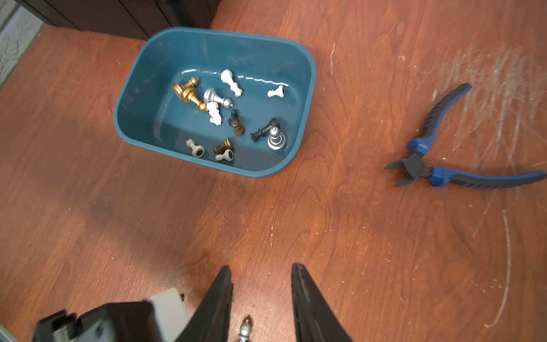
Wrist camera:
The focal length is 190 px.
Prompt: am i left of the teal storage box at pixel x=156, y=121
Write 1 for yes and 0 for no.
Response: 0

Prompt: aligned with the small white pawn at pixel x=198, y=150 within 5.1 cm? Write 1 for yes and 0 for no.
Response: 0

Prompt: up or down, end-effector frame, gripper line to the teal storage box, how far
Response: 1.4 cm up

Prompt: Does the blue-handled pliers lie on the left-hand or right-hand side of the gripper?
Response: right

